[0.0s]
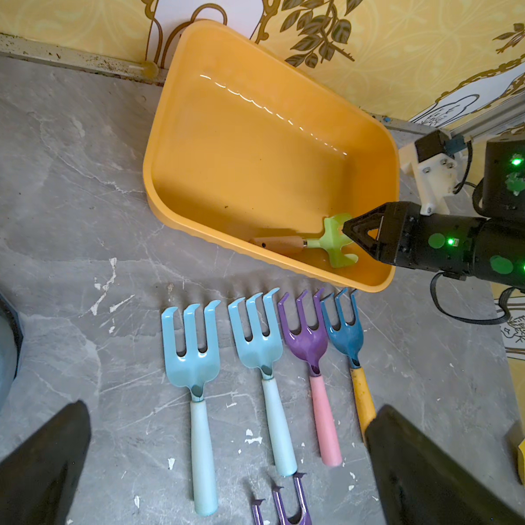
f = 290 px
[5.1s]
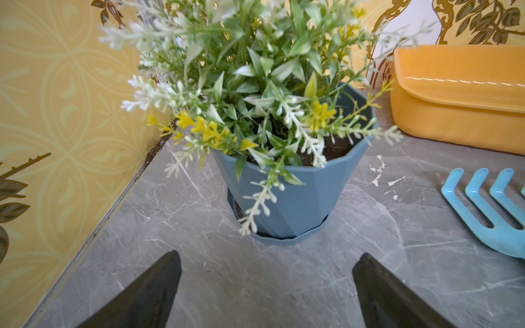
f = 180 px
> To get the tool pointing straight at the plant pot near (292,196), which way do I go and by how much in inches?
Right 0.7 in; up 0.6 in
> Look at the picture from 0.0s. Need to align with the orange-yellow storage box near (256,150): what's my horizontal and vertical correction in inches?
Right 1.9 in; up 0.9 in
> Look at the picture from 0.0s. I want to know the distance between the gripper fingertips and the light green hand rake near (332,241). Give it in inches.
14.2 in
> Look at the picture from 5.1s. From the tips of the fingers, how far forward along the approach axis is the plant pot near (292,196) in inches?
1.3 in
